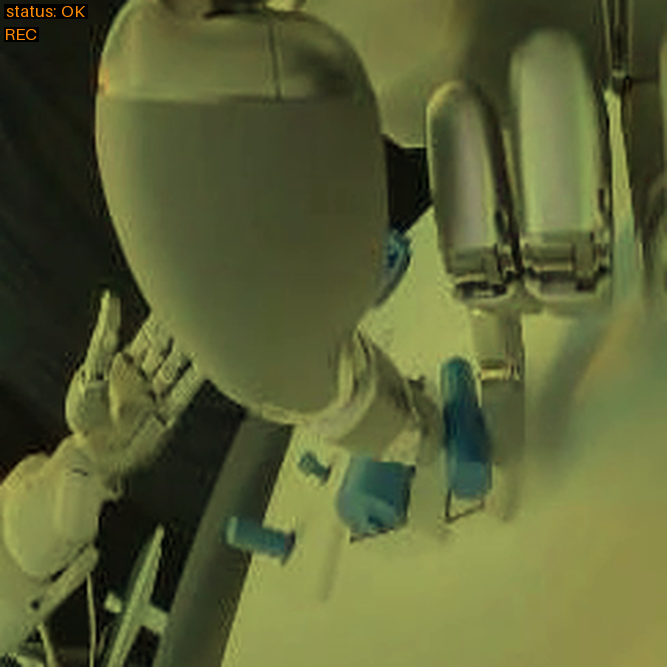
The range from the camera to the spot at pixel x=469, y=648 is 103 millimeters.
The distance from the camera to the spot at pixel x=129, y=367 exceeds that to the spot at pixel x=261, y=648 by 156 millimeters.
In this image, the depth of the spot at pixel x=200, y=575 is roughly 486 millimeters.
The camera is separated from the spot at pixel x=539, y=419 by 127 millimeters.
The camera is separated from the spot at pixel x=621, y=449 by 89 millimeters.
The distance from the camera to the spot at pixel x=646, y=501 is 74 millimeters.
